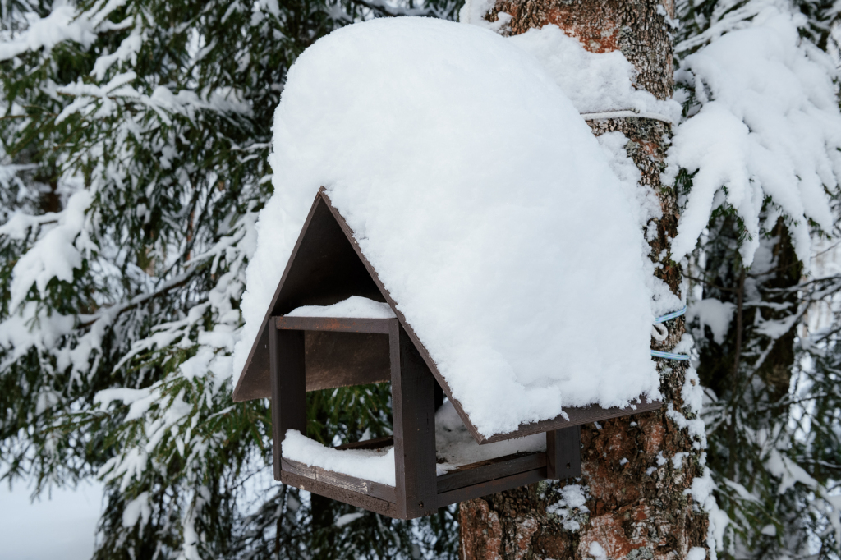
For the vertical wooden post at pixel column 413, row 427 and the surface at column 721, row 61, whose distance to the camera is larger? The surface at column 721, row 61.
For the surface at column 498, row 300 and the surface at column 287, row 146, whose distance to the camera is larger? The surface at column 287, row 146.
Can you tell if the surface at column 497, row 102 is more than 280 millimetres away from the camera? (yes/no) Yes.
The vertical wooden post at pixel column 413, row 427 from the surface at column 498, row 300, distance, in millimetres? 135 millimetres.
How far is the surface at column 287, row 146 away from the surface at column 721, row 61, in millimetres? 559 millimetres.
